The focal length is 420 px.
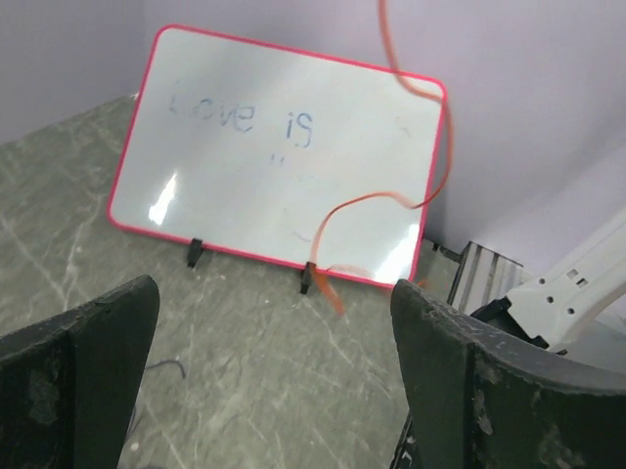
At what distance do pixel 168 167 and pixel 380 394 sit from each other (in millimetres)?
393

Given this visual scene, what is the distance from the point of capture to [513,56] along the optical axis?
0.57 meters

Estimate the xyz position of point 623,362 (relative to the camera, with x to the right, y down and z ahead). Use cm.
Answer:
(43.9, 18.1, 61.6)

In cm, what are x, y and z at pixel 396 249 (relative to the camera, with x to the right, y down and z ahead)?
(10.9, 2.0, 56.3)

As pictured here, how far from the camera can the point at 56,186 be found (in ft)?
1.96

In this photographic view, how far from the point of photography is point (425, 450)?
0.367 ft

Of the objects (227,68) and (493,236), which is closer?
(227,68)

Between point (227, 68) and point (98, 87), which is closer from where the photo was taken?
point (227, 68)

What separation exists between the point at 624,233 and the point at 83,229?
0.60 meters

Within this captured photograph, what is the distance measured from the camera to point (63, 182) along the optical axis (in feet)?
1.98

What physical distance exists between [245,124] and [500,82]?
0.35 metres

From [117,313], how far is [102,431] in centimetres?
3.0

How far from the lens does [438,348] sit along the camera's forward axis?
10.2 cm

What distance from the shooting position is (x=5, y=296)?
0.46 metres

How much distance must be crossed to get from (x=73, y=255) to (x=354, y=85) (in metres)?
0.43

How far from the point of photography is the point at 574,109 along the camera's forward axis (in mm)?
571

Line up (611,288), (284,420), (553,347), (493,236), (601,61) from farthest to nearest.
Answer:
(493,236) → (601,61) → (284,420) → (553,347) → (611,288)

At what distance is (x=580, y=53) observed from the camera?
1.756 ft

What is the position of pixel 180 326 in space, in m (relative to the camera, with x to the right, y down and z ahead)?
(-0.156, 0.108, 0.486)

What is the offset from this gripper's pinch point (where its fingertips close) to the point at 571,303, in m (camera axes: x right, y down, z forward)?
(0.238, 0.041, 0.226)

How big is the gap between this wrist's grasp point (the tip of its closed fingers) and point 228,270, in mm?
429

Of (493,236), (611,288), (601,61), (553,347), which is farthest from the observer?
(493,236)

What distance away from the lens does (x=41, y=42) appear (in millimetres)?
615

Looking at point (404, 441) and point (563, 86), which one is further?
point (563, 86)

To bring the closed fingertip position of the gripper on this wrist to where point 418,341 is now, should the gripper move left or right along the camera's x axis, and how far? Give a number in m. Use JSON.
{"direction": "right", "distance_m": 0.043}

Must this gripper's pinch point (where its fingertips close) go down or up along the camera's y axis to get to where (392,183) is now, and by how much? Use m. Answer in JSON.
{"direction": "up", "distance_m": 0.087}

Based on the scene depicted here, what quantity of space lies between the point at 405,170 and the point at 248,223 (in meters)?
0.22
